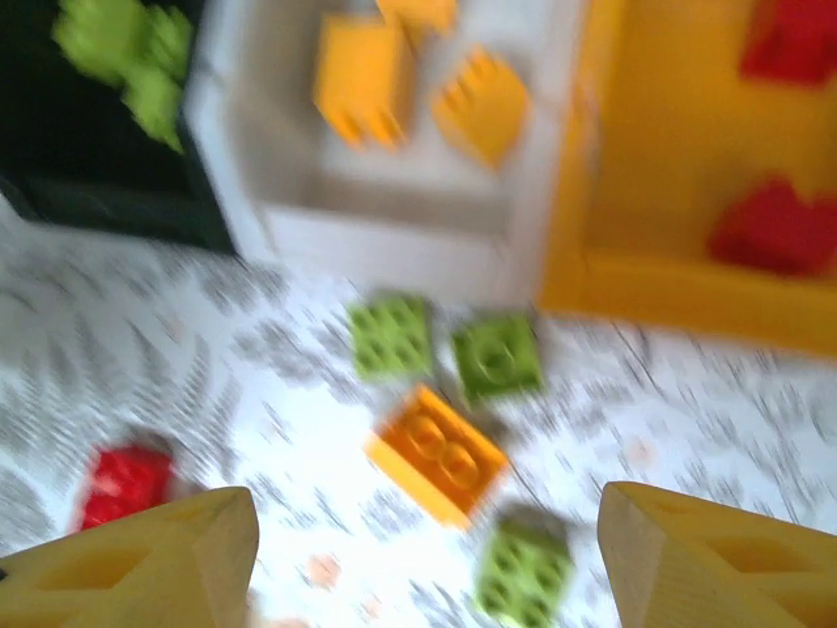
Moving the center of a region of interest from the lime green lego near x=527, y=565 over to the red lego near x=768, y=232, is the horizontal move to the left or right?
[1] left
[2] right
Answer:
2
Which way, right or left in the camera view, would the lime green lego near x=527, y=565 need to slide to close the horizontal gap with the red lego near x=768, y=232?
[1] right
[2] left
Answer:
1
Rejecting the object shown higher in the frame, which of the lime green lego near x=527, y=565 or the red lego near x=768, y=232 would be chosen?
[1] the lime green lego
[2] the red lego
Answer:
1
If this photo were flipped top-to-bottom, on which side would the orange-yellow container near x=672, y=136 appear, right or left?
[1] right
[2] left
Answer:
1
